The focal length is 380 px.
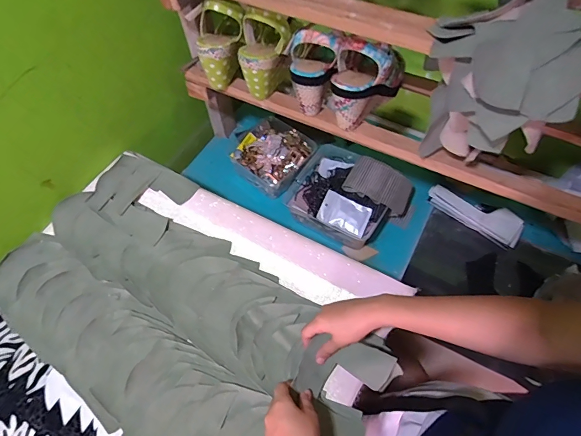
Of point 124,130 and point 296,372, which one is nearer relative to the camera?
point 296,372

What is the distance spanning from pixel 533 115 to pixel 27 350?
2.483ft

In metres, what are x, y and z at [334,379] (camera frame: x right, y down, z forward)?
(0.064, 0.236, 0.554)

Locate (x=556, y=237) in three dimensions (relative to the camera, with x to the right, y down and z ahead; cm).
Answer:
(55.2, 4.1, 79.2)

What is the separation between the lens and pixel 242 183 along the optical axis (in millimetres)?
907

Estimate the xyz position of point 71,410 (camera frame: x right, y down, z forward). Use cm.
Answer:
(-30.7, 27.0, 53.0)

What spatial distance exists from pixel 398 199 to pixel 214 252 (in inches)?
15.02

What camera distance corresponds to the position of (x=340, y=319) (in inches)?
20.10

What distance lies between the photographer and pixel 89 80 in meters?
0.666

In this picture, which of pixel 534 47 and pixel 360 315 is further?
pixel 360 315

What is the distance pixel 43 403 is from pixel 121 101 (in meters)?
0.538

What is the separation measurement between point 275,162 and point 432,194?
34.8 cm

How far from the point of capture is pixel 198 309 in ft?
1.990

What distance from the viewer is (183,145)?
3.148 feet

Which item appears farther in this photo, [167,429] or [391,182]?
[391,182]

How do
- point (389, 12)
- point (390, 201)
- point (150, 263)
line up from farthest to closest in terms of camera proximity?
point (390, 201)
point (150, 263)
point (389, 12)

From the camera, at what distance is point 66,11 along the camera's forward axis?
1.924ft

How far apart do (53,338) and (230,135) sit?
0.614m

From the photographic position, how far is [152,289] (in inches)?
24.37

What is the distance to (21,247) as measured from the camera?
0.661 m

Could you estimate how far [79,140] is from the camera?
27.28 inches

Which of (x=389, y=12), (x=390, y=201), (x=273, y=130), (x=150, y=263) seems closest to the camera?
(x=389, y=12)

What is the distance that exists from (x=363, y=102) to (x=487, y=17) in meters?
0.194
